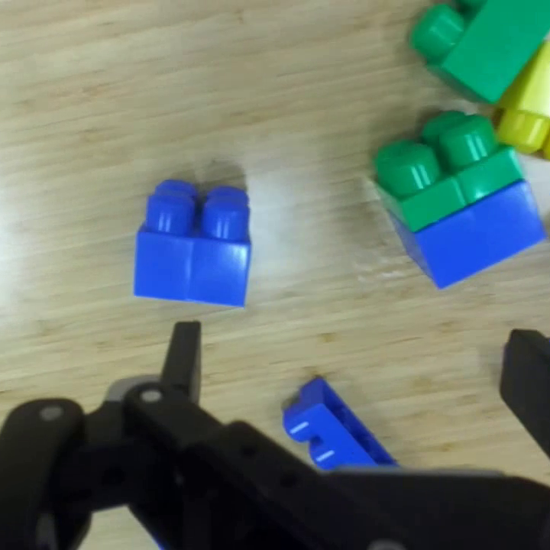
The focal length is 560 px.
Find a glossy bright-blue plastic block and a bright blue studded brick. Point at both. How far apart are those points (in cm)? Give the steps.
Glossy bright-blue plastic block: at (192, 235), depth ≈ 31.3 cm
Bright blue studded brick: at (495, 228), depth ≈ 30.8 cm
Gap in the image plane ≈ 16.7 cm
Depth gap = 31.3 − 30.8 = 0.5 cm
Straight-line distance = √(gap in the image plane² + depth gap²) = √(16.7² + 0.5²) = 16.7 cm
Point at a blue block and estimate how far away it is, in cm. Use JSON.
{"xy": [321, 422], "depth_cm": 38.5}
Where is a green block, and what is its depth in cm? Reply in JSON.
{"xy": [478, 43], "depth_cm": 29.8}
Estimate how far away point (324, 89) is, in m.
0.335
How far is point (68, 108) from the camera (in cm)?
33.5
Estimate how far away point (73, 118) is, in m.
0.337
